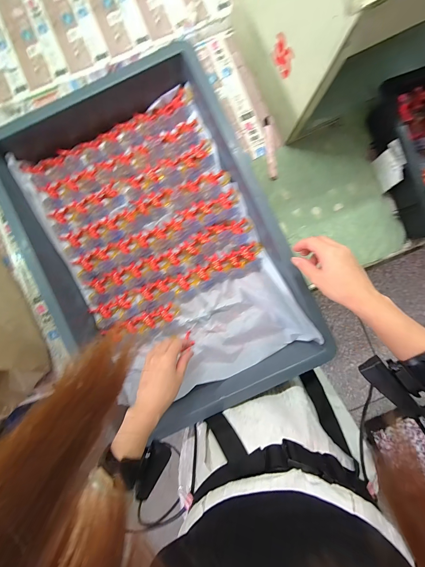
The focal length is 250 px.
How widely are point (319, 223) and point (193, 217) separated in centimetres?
27.3

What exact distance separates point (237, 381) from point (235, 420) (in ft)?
0.290

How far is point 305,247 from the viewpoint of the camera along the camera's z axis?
37.3 cm

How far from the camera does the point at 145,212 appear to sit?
508 mm

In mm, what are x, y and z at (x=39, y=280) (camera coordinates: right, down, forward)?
(-301, -5, 425)

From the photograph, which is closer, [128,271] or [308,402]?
[308,402]

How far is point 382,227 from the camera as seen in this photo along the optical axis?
0.563 m

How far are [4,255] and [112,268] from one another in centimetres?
25.6

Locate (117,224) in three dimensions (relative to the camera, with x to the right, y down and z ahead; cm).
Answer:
(-20.1, -12.2, 51.8)

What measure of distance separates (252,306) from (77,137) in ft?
1.712

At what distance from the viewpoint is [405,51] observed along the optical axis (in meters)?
0.553

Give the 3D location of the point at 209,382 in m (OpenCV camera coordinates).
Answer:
(-0.008, 0.193, 0.498)

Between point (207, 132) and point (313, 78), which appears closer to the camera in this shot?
point (313, 78)

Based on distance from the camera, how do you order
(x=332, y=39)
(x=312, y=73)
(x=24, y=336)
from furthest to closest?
(x=24, y=336) → (x=312, y=73) → (x=332, y=39)

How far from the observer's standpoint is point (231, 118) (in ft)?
1.825

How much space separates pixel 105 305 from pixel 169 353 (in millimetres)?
205

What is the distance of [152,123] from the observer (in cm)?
50.7

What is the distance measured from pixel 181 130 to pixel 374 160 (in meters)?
0.411

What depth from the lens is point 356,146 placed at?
0.564 m

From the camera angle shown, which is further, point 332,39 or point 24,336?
point 24,336

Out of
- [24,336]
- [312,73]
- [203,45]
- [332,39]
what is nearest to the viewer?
[332,39]

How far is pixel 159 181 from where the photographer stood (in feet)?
1.679

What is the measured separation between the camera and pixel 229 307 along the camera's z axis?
0.525 meters
